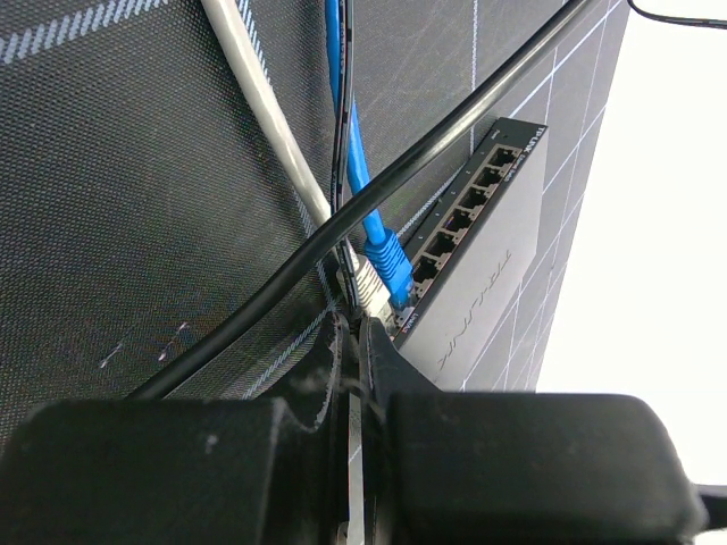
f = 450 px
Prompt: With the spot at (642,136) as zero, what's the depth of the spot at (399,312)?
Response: -281 mm

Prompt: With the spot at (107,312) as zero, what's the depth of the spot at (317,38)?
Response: 20 mm

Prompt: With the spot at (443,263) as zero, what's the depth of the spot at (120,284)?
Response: -84 mm

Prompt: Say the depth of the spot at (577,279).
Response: 613 mm

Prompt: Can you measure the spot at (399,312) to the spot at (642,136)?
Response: 418 mm

